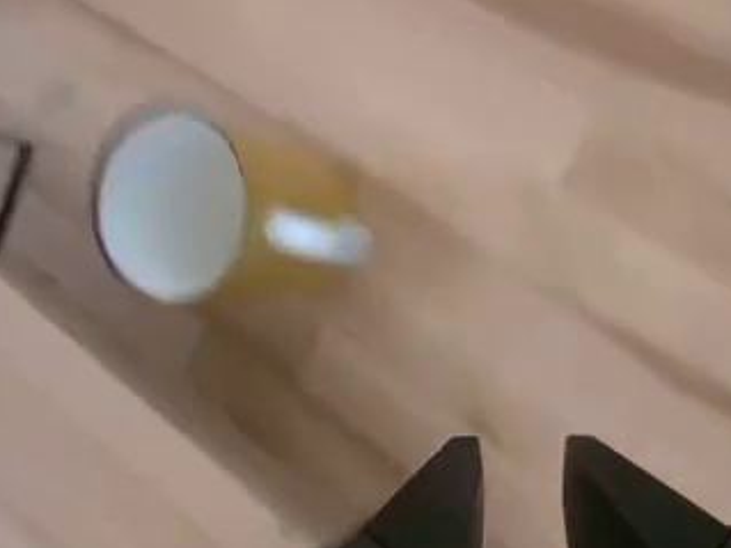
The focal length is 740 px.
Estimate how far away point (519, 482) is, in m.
0.415
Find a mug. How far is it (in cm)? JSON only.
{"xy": [225, 209], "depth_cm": 33.2}
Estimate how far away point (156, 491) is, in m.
0.319
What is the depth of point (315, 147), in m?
0.452
